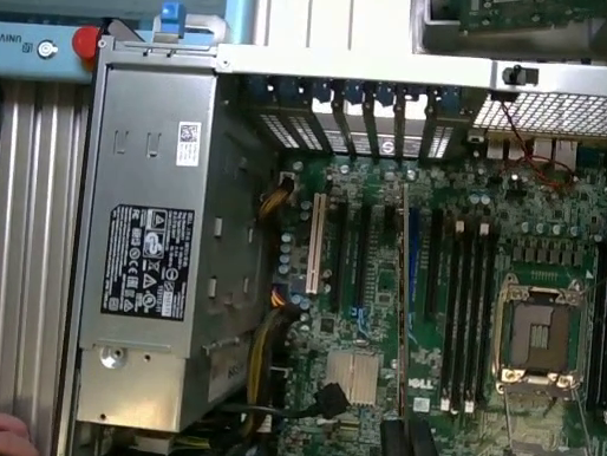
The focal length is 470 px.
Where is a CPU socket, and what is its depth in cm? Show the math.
Pixel: (539, 338)
Edge pixels: (535, 391), (545, 287)
Apparent span = sqrt((545 - 535)**2 + (391 - 287)**2) = 104 px
True span ~ 8.8 cm
Depth = focal length * true span / apparent span = 470 * 8.8 / 104 = 39.8 cm
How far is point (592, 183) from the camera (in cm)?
39.9
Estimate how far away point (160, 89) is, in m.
0.27
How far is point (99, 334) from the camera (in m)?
0.27
